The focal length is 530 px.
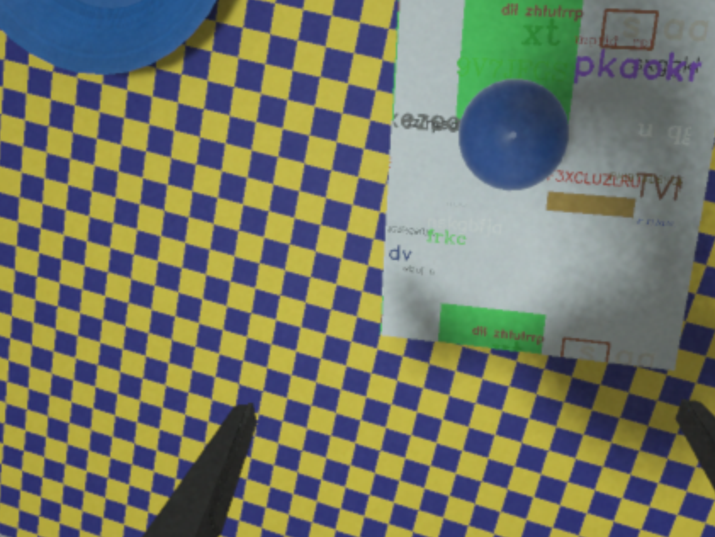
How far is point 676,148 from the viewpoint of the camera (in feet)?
0.669

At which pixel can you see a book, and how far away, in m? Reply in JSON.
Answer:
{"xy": [624, 77], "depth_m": 0.204}

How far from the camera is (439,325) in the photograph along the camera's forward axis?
249 mm

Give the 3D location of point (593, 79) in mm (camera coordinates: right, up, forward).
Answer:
(98, 79, 207)

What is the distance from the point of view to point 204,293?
11.42 inches

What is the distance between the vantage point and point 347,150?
0.827 feet

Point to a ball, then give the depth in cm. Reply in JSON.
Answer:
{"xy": [513, 135], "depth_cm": 18.1}

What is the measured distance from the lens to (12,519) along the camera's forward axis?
1.183ft

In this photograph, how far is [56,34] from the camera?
10.45 inches

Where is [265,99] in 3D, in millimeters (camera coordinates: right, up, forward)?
(-42, 81, 257)

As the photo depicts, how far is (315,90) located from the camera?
0.250 m

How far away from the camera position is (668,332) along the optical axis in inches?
8.71
